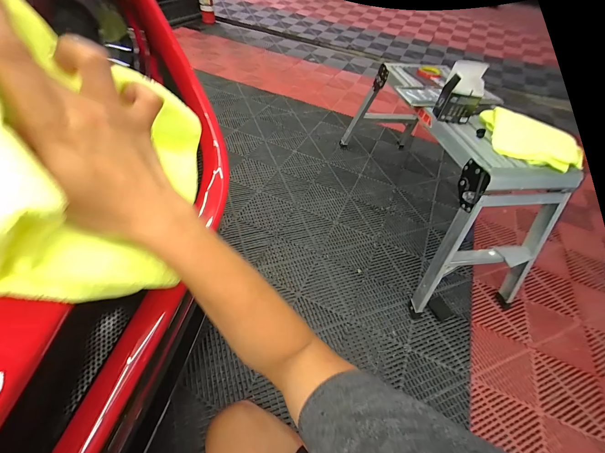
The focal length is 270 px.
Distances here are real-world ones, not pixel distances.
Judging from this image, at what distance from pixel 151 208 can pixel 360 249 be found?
0.98 m

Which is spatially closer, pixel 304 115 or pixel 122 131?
pixel 122 131

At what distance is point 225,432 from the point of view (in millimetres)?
459

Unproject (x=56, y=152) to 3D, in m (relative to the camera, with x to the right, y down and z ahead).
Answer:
(-0.151, -0.046, 0.163)

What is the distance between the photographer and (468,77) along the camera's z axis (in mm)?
785

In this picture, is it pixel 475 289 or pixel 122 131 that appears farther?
pixel 475 289

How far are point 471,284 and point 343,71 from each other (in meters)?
2.14

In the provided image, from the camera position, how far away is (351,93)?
6.781 ft

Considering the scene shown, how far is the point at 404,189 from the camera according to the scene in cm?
138.2

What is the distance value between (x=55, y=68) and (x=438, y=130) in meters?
0.88

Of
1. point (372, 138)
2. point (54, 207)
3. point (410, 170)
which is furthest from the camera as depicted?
point (372, 138)

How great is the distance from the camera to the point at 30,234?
0.16 meters

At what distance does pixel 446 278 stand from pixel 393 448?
989 mm

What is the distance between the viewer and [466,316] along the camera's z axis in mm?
940

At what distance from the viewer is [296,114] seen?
180.7 cm

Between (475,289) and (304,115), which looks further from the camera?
(304,115)

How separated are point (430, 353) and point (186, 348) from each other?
2.452ft

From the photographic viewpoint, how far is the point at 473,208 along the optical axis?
27.79 inches

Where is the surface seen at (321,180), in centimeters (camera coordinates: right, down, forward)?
(9.8, -24.1, 137.7)

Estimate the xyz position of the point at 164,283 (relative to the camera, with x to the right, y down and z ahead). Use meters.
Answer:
(-0.128, 0.053, 0.247)

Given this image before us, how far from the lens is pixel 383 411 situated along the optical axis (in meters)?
0.21

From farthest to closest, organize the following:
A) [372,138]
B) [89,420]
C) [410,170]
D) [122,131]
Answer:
[372,138]
[410,170]
[89,420]
[122,131]

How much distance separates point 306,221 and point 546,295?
97.9 centimetres
